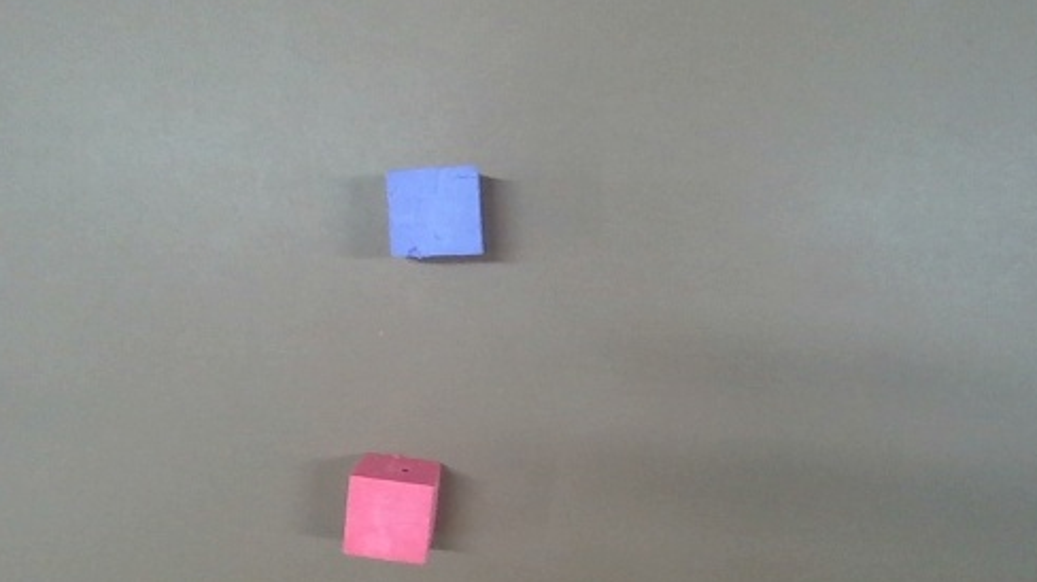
**open gripper how much for the purple-blue cube at pixel (x=432, y=202)?
(A) 6.1 centimeters (B) 11.8 centimeters**
A

**check: width of the red-pink cube at pixel (x=394, y=489) < 10 centimeters?
(A) No (B) Yes**
B

**What's the distance to the red-pink cube at pixel (x=394, y=489) from the camera position?
(A) 193.9 centimeters (B) 31.8 centimeters (C) 58.0 centimeters (D) 106.1 centimeters**
C

**dist the purple-blue cube at pixel (x=432, y=202) to the red-pink cube at pixel (x=394, y=489)?
(A) 20.1 centimeters (B) 36.1 centimeters**
A

